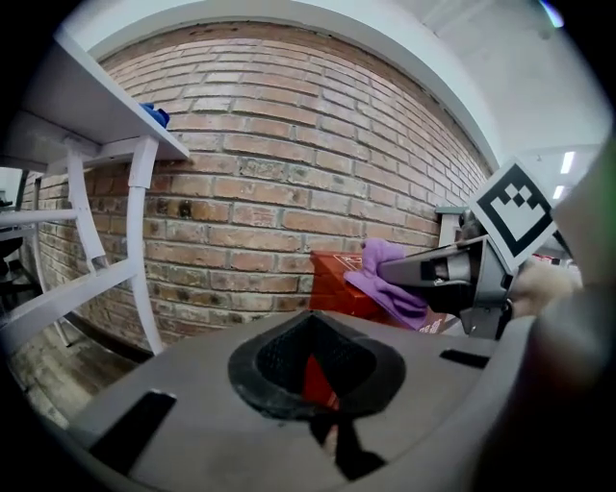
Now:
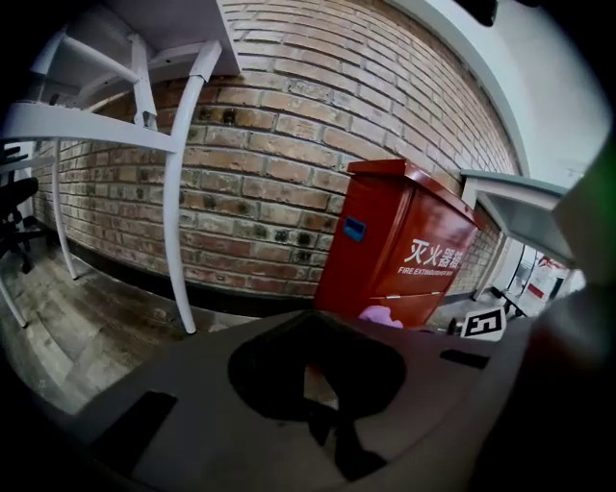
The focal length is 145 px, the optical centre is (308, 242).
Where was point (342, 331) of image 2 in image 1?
on the gripper
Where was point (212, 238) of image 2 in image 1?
[192, 326]
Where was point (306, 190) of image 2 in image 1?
[274, 277]
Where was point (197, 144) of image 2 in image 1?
[160, 239]
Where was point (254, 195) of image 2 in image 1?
[223, 288]
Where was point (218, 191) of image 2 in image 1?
[189, 285]
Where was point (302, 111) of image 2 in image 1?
[257, 197]
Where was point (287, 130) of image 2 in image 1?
[244, 220]
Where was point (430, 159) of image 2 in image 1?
[401, 211]
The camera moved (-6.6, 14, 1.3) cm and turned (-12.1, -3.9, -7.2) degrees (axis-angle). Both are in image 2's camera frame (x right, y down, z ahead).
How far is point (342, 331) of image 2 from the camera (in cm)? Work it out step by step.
Same point in image 1: it moves with the camera, so can't triangulate
Depth by eye ≈ 7.2 cm
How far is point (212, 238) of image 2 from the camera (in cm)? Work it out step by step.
Same point in image 1: (192, 326)
Lens distortion: too large to triangulate
Depth by eye ≈ 37.4 cm
